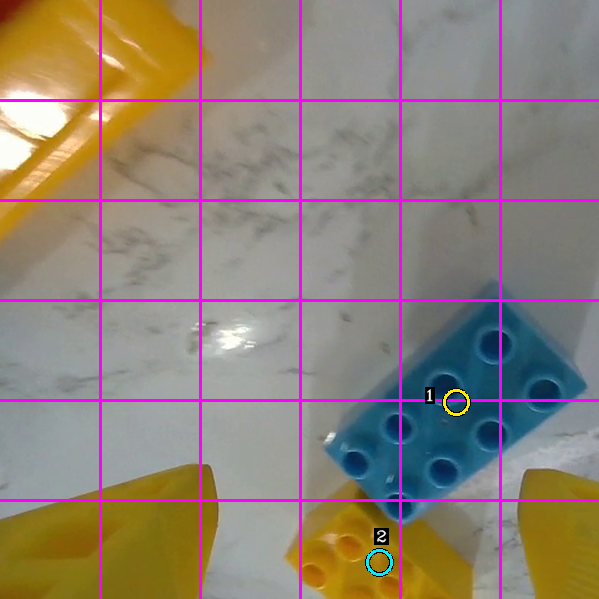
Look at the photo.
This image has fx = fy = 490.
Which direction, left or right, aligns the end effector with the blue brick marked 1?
Should be right.
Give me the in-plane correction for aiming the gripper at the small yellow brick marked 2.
Jog 0.003m to the right and 0.052m down.
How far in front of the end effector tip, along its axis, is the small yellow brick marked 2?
Close to 0.025m.
